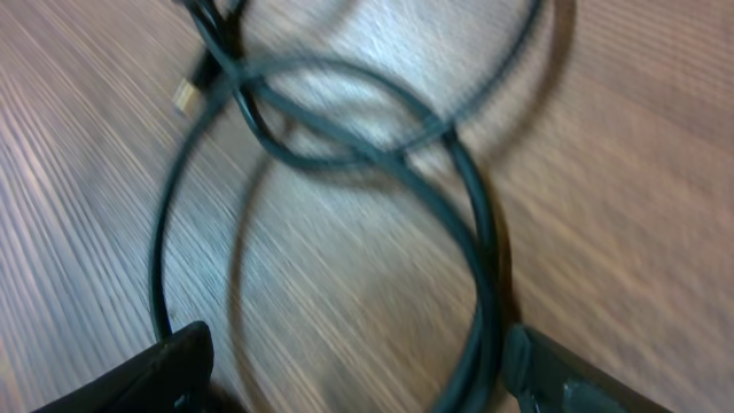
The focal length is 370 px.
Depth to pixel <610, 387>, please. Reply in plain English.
The depth is 2.5 inches.
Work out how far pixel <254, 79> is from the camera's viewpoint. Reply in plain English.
It's about 6.1 inches away.
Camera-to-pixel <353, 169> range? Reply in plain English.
Depth: 5.2 inches.
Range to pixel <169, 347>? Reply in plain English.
Looks like 3.0 inches.
